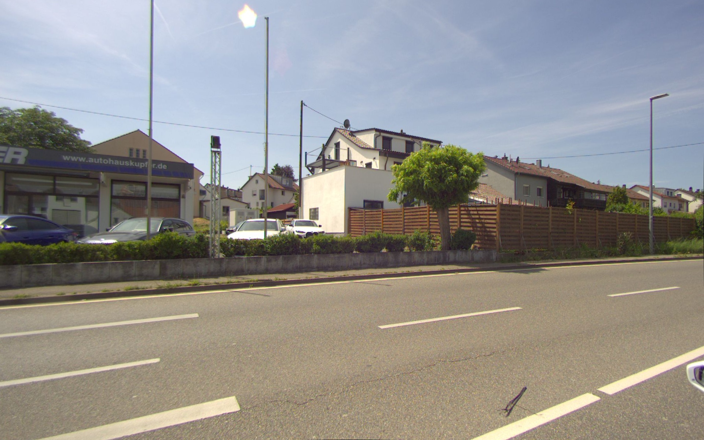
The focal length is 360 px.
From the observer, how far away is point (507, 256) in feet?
45.3

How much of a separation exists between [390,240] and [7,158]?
15.8m

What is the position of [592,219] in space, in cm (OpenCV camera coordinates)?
(1150, -16, 1744)

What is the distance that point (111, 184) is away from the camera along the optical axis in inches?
737

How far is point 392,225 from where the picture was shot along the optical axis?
19.4m

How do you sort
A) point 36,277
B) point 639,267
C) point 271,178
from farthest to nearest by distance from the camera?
point 271,178, point 639,267, point 36,277

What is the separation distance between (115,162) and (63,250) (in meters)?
10.3

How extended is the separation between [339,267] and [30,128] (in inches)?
1508

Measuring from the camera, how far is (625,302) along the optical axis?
6.94 m

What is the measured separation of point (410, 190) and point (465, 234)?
8.55ft

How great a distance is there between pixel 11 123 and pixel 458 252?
134 feet

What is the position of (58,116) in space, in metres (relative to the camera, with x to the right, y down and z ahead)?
(-29.49, -10.19, 35.95)

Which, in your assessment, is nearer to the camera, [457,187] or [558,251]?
[457,187]

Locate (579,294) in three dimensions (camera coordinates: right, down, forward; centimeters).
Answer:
(473, 146, 761)

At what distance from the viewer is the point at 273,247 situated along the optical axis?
10.1 metres

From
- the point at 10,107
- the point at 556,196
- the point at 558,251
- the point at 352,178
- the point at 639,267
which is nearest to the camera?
the point at 639,267

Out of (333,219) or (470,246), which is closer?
(470,246)

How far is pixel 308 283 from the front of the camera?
844 centimetres

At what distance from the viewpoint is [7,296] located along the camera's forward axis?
6.33 meters

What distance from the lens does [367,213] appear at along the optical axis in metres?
21.3

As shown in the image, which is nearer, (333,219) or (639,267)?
(639,267)

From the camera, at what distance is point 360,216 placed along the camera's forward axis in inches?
871

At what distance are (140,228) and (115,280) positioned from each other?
335 cm
